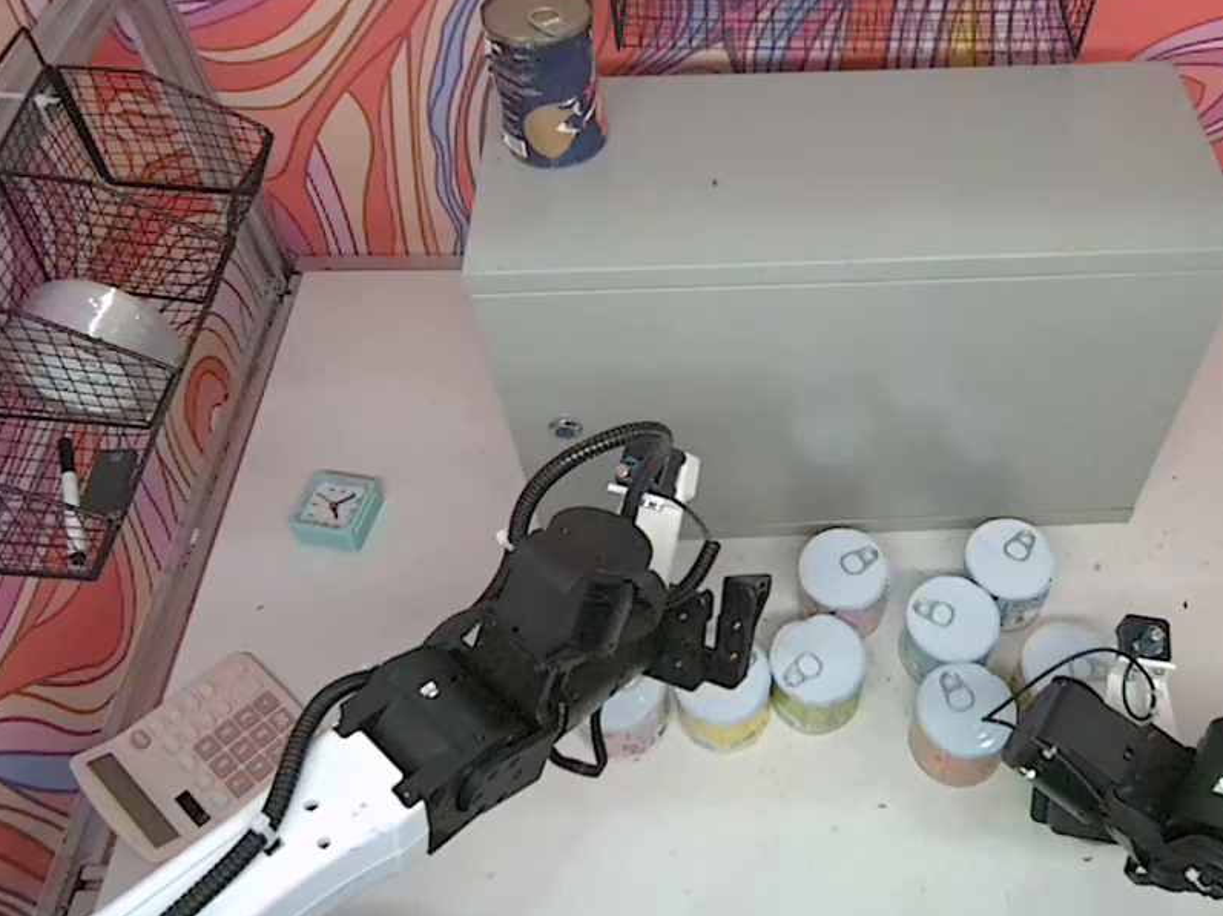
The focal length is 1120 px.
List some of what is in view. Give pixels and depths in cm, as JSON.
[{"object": "dark blue tin can", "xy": [539, 31], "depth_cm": 73.4}, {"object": "back left pink can", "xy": [843, 571], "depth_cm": 92.9}, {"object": "silver tape roll", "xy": [95, 345], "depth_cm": 71.3}]
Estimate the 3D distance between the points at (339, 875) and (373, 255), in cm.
88.9
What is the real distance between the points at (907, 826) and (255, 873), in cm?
52.6
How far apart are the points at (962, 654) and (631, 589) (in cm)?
39.7
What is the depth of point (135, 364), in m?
0.726
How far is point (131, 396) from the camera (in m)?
0.750
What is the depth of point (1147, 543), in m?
1.018
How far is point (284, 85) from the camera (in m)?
1.096
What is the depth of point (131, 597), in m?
0.996
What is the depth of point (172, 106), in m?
0.852
